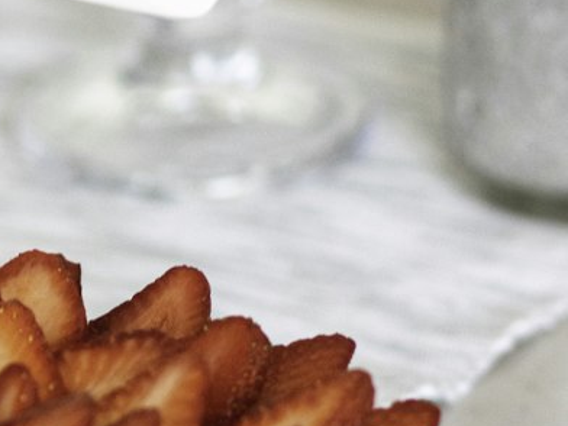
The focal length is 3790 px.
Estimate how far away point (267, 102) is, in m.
1.022
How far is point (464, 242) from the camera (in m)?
0.953
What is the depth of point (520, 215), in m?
0.965
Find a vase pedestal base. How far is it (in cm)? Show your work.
Location: (193, 105)
Endpoints: (19, 131), (354, 87)
Size in pixels = sqrt((354 - 19)^2 + (131 - 87)^2) = 338 px
Actual size ≈ 9.0 cm
Depth = focal length * actual size / size in pixels = 3790 * 9.0 / 338 = 100.9 cm
